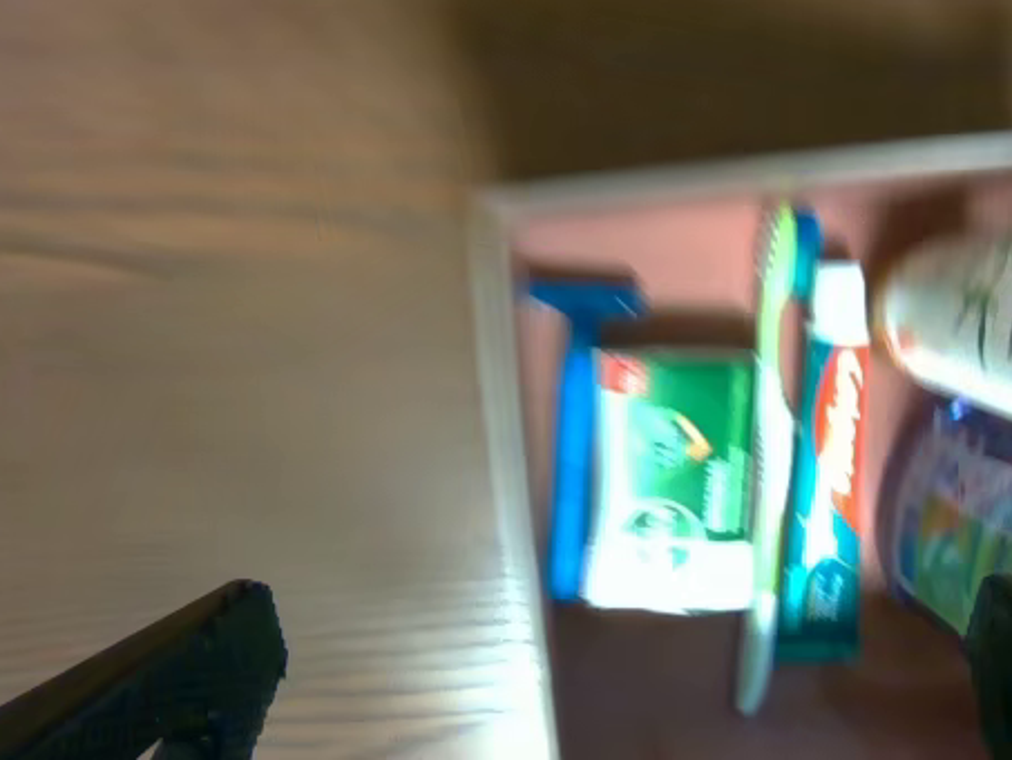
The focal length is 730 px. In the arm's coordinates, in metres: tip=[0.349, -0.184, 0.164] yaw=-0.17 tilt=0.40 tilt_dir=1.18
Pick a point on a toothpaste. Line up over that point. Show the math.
Toothpaste: pixel (820, 528)
Spot straight below the gripper: (560, 426)
Error right in the picture ≈ 0.097 m
Error up in the picture ≈ -0.038 m
Picture right, in the arm's axes = (cos(yaw), sin(yaw)) = (cos(-0.17), sin(-0.17)) = (0.986, -0.169)
Picture up, in the arm's axes = (-sin(yaw), cos(yaw)) = (0.169, 0.986)
Move = error right * picture right + error up * picture up = 0.097 * (0.986, -0.169) + (-0.038) * (0.169, 0.986) = (0.089, -0.054) m
New position = tip + move = (0.349, -0.184) + (0.089, -0.054) = (0.438, -0.238) m
Length of the move = sqrt(0.089^2 + (-0.054)^2) = 0.104 m
Lined up already (within 0.02 m)? 0.104 >= 0.02, so no
